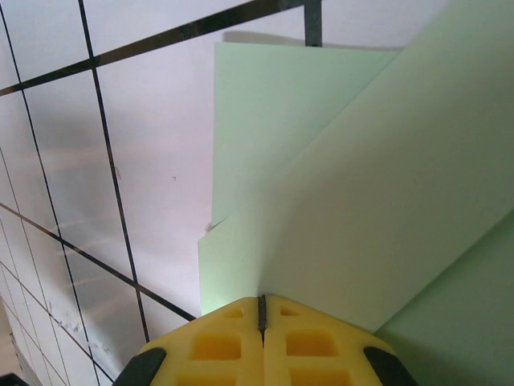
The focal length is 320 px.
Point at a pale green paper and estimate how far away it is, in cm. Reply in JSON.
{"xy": [404, 181], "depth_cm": 5.9}
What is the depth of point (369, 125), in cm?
6.1
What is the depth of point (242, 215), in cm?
9.1
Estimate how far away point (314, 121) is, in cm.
6.8
